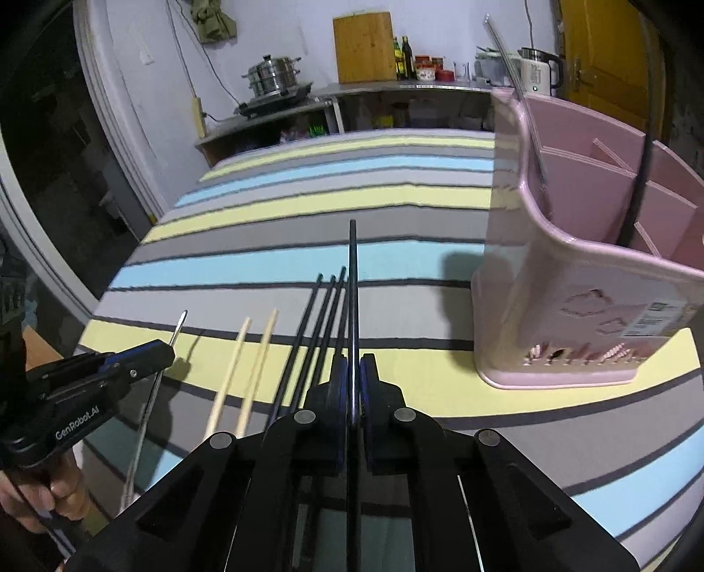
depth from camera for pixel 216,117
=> About 1132 mm from the camera.
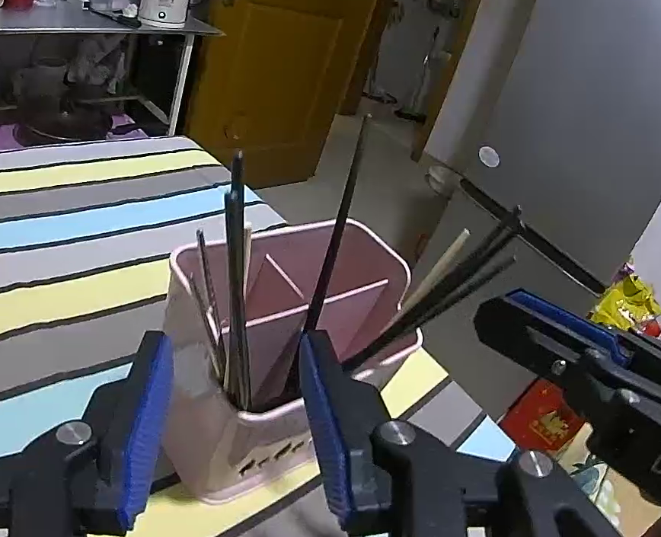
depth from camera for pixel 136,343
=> About 361 mm from the camera.
